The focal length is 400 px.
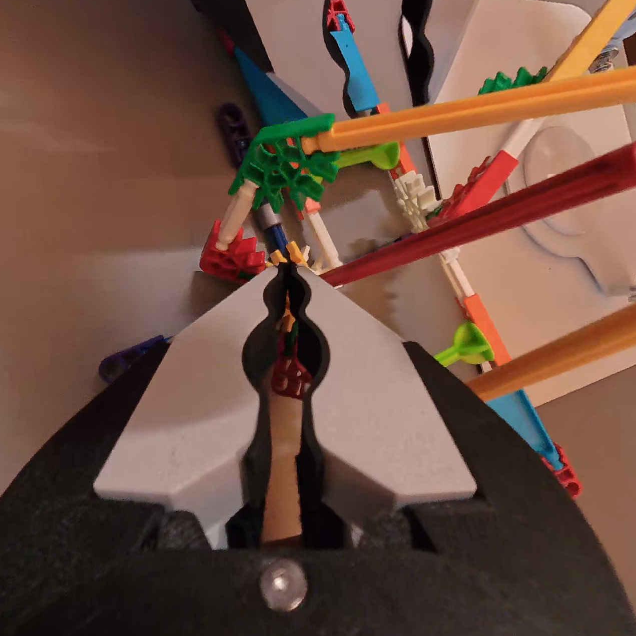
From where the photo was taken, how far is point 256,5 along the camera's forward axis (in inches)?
4.24

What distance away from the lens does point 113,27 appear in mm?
146

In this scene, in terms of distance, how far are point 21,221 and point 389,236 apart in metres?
0.15

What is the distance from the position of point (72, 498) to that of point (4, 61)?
0.15 m

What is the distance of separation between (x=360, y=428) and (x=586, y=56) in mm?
114

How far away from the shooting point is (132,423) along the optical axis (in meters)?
0.07

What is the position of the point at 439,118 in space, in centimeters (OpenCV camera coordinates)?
(2.6, -4.4, 8.9)

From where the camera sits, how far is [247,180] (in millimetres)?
112

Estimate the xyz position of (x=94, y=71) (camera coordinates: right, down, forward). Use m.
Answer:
(-0.084, -0.093, 0.142)

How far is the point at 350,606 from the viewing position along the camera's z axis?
49 mm

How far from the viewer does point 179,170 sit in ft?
0.50

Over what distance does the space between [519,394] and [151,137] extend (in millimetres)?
178

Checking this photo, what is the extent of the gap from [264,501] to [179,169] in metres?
0.13

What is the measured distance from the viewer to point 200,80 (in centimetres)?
15.9

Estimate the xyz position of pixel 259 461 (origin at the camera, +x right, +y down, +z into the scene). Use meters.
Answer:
(-0.011, 0.026, 0.073)

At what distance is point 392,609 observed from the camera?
0.05m

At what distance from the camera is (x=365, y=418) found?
0.08 m
